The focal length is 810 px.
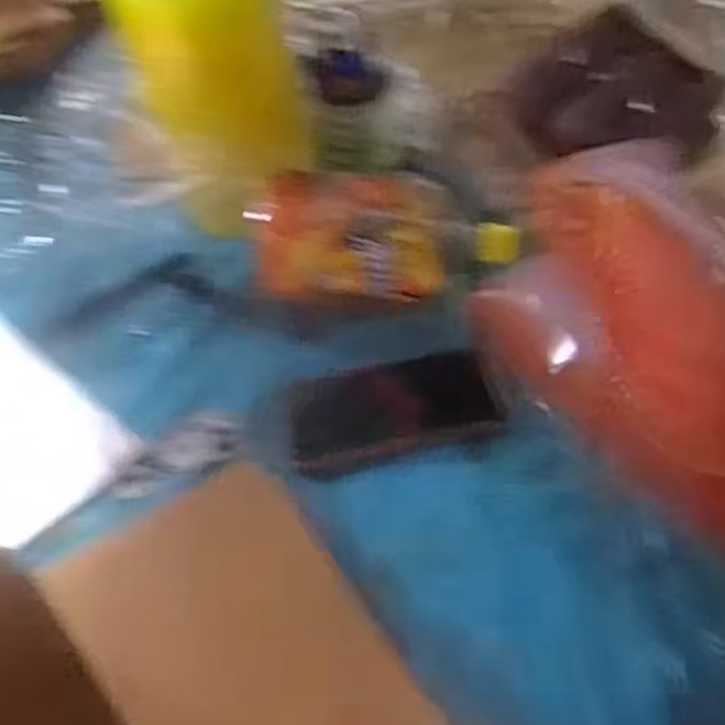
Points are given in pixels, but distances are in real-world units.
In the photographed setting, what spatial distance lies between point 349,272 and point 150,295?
17.6 centimetres

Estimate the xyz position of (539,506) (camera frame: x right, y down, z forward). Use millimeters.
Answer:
(118, 96, 545)

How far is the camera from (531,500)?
0.548 meters

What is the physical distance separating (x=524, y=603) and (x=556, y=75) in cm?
49.2

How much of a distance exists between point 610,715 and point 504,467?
0.164 m

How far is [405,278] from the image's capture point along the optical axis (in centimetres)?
62.4

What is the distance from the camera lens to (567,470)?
552 millimetres

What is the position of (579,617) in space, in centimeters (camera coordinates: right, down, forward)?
(13.3, 15.6, 50.4)

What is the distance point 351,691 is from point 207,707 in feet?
0.264

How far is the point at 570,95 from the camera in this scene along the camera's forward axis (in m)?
0.740

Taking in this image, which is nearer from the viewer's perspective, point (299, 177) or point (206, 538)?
point (206, 538)

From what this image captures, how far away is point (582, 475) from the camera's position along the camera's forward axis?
54.8cm

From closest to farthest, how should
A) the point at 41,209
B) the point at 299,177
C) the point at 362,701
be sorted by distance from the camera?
the point at 362,701, the point at 299,177, the point at 41,209

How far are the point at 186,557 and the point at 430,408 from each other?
0.626 feet

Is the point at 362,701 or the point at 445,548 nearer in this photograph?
the point at 362,701

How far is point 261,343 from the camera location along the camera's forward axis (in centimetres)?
65.0

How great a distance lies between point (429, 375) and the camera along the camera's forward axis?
1.898 ft

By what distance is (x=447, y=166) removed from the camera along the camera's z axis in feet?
2.679

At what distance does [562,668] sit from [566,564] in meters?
0.063

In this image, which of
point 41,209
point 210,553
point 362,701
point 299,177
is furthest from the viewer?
point 41,209

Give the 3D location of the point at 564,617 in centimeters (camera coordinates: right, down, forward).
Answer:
(12.5, 15.7, 50.7)

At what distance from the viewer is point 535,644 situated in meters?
0.500
